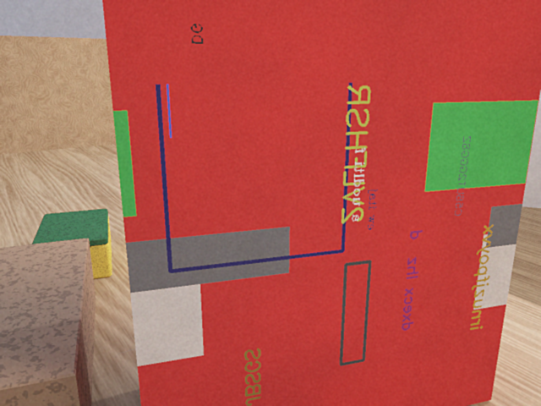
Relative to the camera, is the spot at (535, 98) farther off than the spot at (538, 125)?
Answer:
no
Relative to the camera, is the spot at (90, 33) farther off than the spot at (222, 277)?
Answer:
yes
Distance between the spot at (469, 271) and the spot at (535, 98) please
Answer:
Looks like 0.080m.
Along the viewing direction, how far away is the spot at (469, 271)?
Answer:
The depth is 0.211m.
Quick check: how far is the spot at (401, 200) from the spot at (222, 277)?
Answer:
Roughly 0.079m.
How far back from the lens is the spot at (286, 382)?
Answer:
It's roughly 0.199m from the lens.
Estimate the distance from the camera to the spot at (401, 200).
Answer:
Maybe 0.190m.
